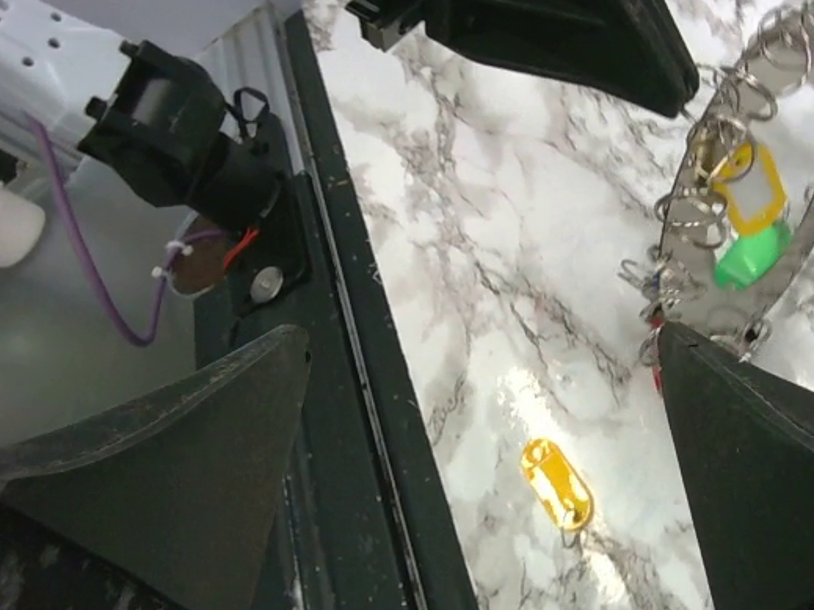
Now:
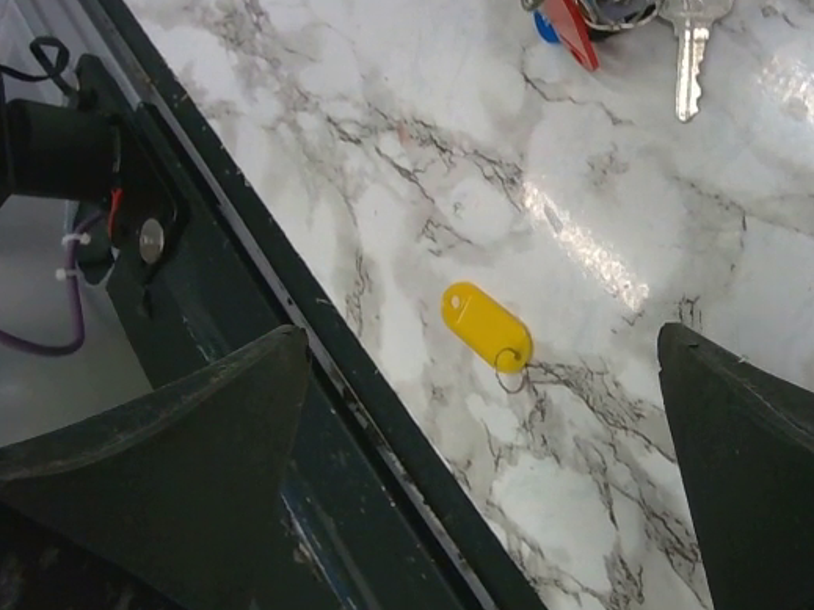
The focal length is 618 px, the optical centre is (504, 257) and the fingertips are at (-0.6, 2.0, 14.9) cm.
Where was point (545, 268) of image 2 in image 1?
[624, 458]
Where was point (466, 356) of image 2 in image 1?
[529, 501]
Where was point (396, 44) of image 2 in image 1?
[558, 236]
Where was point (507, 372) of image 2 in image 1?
[561, 527]
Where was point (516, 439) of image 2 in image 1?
[549, 588]
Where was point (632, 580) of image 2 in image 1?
out of view
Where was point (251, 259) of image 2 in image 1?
[349, 338]
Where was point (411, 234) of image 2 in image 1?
[516, 383]
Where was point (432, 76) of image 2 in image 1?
[581, 273]
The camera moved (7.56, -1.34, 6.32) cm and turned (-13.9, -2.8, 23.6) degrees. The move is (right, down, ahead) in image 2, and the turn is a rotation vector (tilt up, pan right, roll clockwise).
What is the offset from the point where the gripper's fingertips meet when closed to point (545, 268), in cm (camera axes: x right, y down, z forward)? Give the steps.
Match in image 1: (624, 458)
Lens distortion: small
Without the rotation = (624, 458) rotated by (13.9, 2.8, -23.6) degrees = (689, 239)
Disparity in x = 689 - 545 = 144 px
Pixels from centre = 689 - 504 = 185 px
Depth = (focal length * move right - pixels from centre * move ahead) / disparity = (618 * 7.56 - 185 * 6.32) / 144 = (4672.08 - 1169.2) / 144 = 3502.88 / 144 = 24.3 cm
Right of the camera = (x - centre x) * depth / focal length = (545 - 504) * 24.3 / 618 = 1.6 cm
Down from the camera = (y - centre y) * depth / focal length = (268 - 257) * 24.3 / 618 = 0.4 cm
Offset = (right, down, depth) - fingertips = (1.6, 0.4, 24.3) - (-0.6, 2.0, 14.9) = (2.2, -1.6, 9.4) cm
If I closed now, would that point be between the fingertips? no
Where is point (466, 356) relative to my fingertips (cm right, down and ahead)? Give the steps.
Match in image 1: (529, 501)
Lens distortion: small
Without the rotation = (529, 501) rotated by (13.9, 2.8, -23.6) degrees = (618, 311)
Disparity in x = 618 - 466 = 152 px
Pixels from centre = 618 - 504 = 114 px
Depth = (focal length * move right - pixels from centre * move ahead) / disparity = (618 * 7.56 - 114 * 6.32) / 152 = (4672.08 - 720.48) / 152 = 3951.6 / 152 = 26.0 cm
Right of the camera = (x - centre x) * depth / focal length = (466 - 504) * 26.0 / 618 = -1.6 cm
Down from the camera = (y - centre y) * depth / focal length = (356 - 257) * 26.0 / 618 = 4.2 cm
Offset = (right, down, depth) - fingertips = (-1.6, 4.2, 26.0) - (-0.6, 2.0, 14.9) = (-1.0, 2.2, 11.1) cm
If I closed now, would that point be between the fingertips? no
